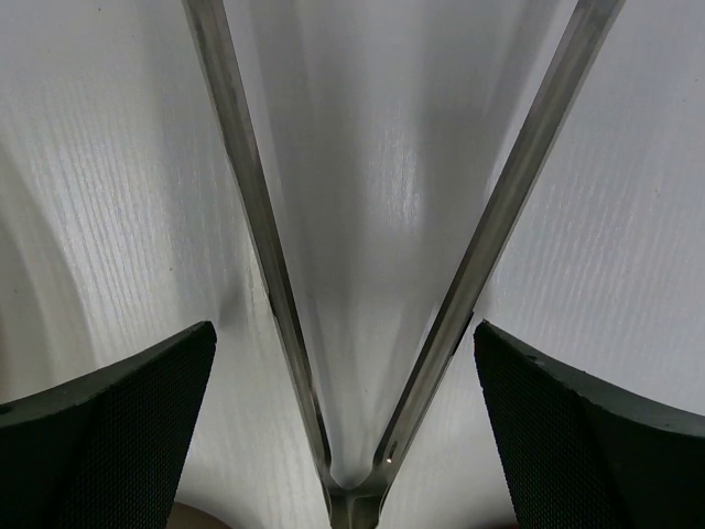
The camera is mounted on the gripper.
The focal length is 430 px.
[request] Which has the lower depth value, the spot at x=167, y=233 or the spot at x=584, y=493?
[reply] The spot at x=584, y=493
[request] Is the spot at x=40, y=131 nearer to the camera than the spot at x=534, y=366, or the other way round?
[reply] The spot at x=534, y=366
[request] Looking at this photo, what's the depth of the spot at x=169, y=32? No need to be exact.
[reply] Around 0.12 m
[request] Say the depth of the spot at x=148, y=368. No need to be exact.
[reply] Around 0.10 m
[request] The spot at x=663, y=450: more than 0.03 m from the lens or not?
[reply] Yep
